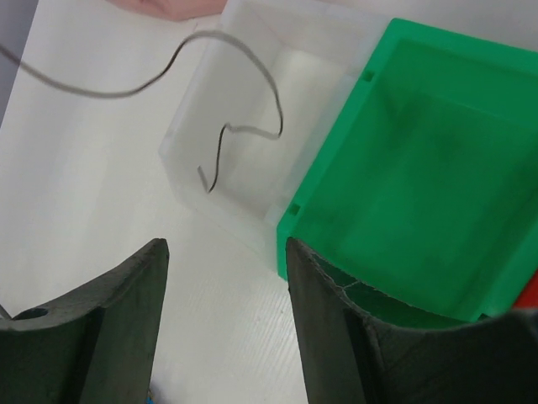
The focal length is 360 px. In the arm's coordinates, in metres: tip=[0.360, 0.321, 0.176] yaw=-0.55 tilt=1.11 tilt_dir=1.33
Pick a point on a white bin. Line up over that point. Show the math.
White bin: pixel (313, 38)
Spot straight below the gripper: (334, 249)
Error right in the image ≈ 0.003 m
Error up in the image ≈ 0.156 m
Image right, in the arm's axes = (cos(yaw), sin(yaw)) = (cos(-0.55), sin(-0.55)) = (0.853, -0.523)
Image up, in the arm's axes = (-sin(yaw), cos(yaw)) = (0.523, 0.853)
Move = error right * image right + error up * image up = 0.003 * (0.853, -0.523) + 0.156 * (0.523, 0.853) = (0.084, 0.131) m
Goal = tip + move = (0.360, 0.321) + (0.084, 0.131) = (0.444, 0.452) m
Length of the move = sqrt(0.084^2 + 0.131^2) = 0.156 m
Lined up already (within 0.02 m)? 0.156 >= 0.02, so no
